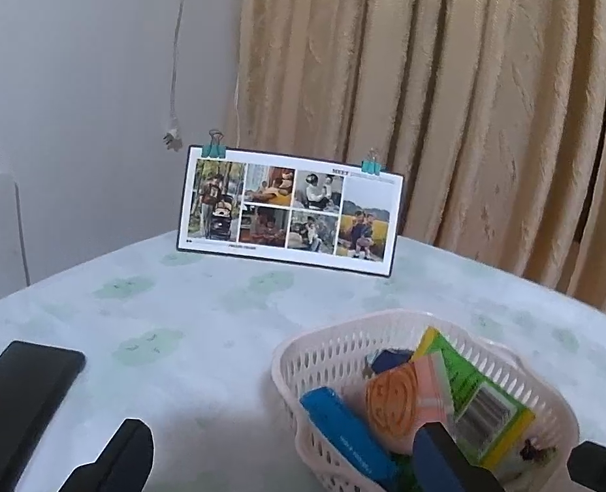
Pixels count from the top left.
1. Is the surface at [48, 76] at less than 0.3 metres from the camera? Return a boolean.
False
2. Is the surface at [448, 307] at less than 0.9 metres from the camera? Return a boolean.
True
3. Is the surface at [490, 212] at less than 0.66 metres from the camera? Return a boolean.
False
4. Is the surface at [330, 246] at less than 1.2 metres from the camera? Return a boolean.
True
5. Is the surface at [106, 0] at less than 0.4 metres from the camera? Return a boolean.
False
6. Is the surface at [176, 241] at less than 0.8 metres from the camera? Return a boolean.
True
